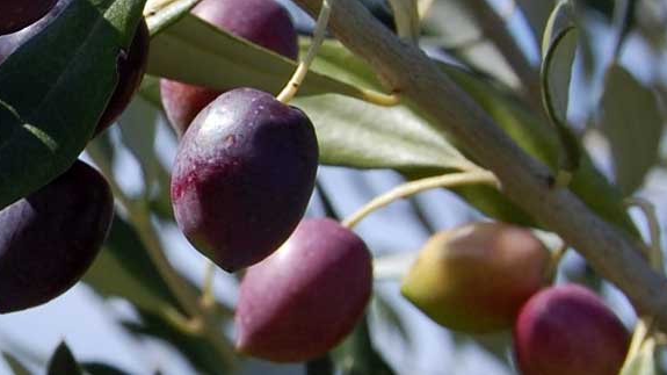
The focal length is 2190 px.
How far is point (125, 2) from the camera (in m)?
0.231
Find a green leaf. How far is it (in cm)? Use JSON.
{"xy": [36, 98], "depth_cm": 22.0}
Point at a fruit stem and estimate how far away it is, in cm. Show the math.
Position in the image: (421, 188)
Edges: (345, 220), (492, 173)
Size in the image = sqrt((492 - 345)^2 + (220 - 173)^2) = 154 px
Actual size ≈ 2.0 cm
Distance = focal length * actual size / size in the image = 2190 * 2.0 / 154 = 28.4 cm
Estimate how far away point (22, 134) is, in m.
0.217
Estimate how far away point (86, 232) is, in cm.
24.0
